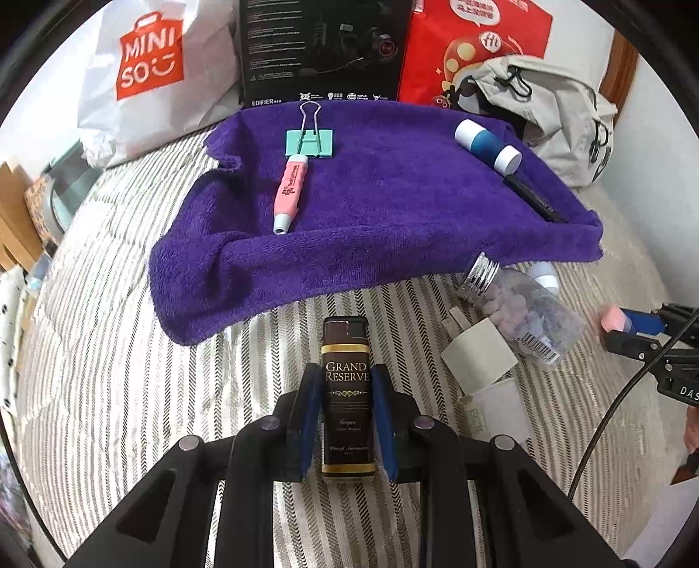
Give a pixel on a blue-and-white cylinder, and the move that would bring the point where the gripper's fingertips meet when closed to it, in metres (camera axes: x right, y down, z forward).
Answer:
(486, 146), offset (0.150, -0.201, 0.089)

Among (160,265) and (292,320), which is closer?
(160,265)

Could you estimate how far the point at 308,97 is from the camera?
0.28 m

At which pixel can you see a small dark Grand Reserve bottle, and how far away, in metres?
[347, 393], 0.113 metres

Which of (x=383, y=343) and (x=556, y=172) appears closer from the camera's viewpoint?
(x=383, y=343)

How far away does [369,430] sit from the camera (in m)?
0.11

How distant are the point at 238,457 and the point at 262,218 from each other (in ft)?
0.49

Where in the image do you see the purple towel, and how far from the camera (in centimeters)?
[371,209], 18.0 centimeters

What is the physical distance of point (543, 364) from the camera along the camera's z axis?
12.0 centimetres

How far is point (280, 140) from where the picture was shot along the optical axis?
0.718 feet

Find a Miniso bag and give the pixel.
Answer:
[148,74]

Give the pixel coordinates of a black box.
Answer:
(323, 48)

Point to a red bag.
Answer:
(472, 44)

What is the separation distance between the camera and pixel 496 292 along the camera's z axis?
0.13 meters

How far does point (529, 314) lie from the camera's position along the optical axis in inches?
4.75

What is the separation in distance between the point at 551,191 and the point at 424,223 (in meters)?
0.21

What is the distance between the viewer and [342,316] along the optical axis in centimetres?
13.4

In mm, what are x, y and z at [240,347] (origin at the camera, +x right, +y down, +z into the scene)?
(-55, 23, 131)

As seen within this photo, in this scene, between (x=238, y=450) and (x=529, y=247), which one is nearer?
(x=238, y=450)

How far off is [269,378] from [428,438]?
0.08 metres

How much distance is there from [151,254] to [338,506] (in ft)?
0.47

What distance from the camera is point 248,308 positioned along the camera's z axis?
13.8 cm

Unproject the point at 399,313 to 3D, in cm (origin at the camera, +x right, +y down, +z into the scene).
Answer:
(3.0, 0.6, 14.7)
